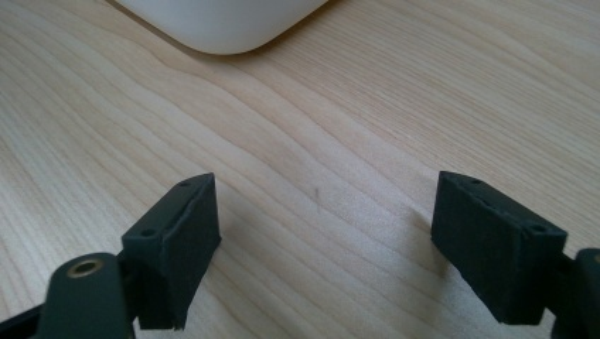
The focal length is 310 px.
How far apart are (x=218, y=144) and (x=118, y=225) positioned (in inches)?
1.79

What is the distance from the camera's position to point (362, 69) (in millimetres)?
143

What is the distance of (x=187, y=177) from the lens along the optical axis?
11.6 cm

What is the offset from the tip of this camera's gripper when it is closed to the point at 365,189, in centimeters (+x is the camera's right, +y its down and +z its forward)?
(1.6, 0.1, 0.1)

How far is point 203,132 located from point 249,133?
0.019m

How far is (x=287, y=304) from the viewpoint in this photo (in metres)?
0.094

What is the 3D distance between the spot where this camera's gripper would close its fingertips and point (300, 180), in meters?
0.009

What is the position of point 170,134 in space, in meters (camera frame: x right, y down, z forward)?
(-0.052, -0.014, 0.125)

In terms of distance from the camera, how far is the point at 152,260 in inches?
2.32

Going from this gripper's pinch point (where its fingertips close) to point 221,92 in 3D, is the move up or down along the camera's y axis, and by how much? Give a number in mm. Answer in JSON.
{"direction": "up", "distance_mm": 41}

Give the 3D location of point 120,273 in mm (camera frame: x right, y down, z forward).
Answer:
(-35, 20, 60)

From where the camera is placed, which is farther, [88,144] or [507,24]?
[507,24]

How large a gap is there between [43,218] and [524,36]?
0.744ft

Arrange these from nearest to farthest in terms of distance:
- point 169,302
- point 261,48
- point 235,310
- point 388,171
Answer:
1. point 169,302
2. point 235,310
3. point 388,171
4. point 261,48

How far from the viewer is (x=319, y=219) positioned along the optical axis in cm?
10.8

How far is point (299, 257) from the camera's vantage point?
10.1cm

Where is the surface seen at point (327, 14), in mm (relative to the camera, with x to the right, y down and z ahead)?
(15, -82, 162)

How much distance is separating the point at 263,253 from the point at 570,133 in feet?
0.439

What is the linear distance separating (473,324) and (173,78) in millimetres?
149

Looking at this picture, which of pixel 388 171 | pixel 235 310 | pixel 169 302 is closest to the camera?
pixel 169 302

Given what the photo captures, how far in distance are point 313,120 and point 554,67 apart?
119 millimetres

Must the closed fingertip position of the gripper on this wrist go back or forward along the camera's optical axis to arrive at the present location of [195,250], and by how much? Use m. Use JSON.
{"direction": "back", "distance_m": 0.039}

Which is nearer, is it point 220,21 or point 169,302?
point 169,302

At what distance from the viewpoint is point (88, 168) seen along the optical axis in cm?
11.7

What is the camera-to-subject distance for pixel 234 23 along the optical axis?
13.0 centimetres

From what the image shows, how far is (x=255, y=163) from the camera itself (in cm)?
11.9
